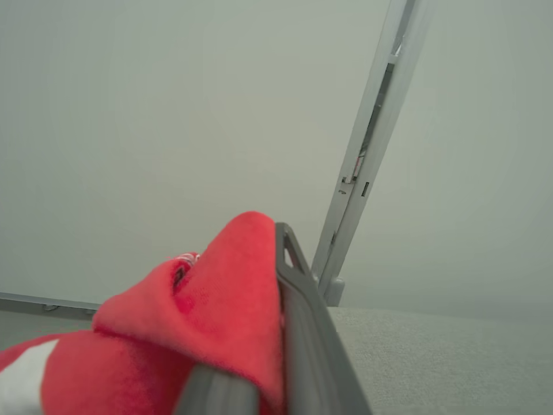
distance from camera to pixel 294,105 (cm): 56
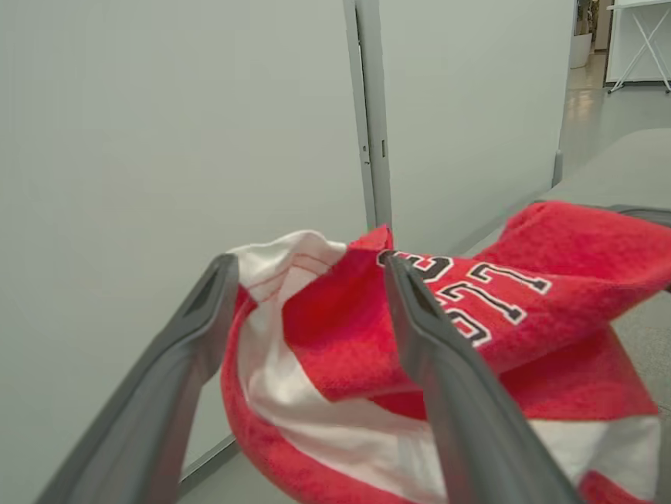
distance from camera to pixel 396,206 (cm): 83
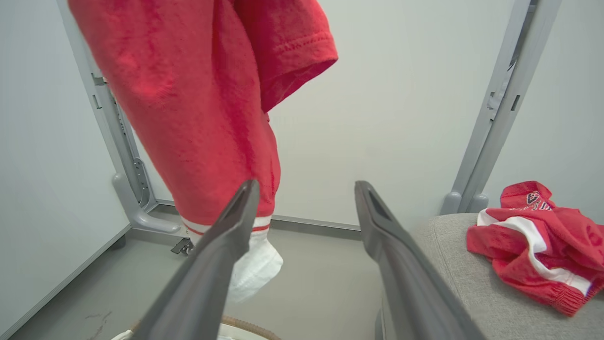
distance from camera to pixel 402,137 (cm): 61
